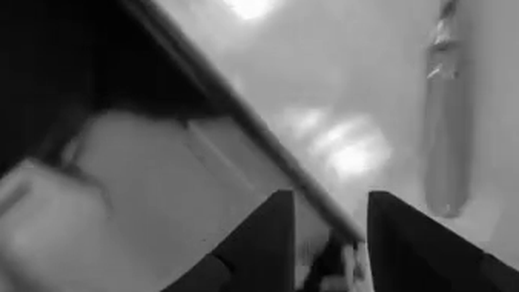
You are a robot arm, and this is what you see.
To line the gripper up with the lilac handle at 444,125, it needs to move 5.0 centimeters right.
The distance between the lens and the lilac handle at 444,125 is 19.5 centimeters.
